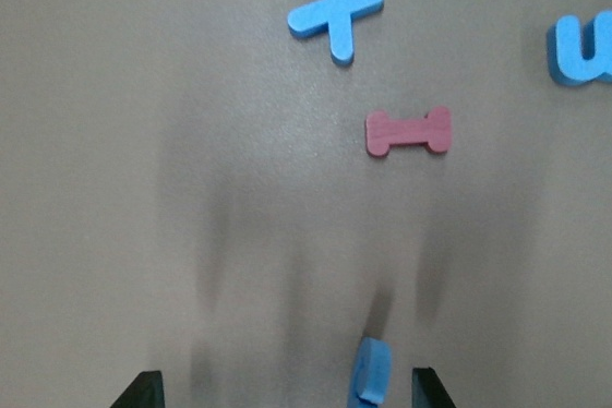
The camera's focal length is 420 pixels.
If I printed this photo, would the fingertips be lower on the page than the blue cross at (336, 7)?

yes

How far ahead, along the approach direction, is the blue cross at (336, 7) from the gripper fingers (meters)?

0.01 m

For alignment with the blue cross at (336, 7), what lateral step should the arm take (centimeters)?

right 2 cm

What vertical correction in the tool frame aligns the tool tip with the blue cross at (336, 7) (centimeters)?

up 14 cm

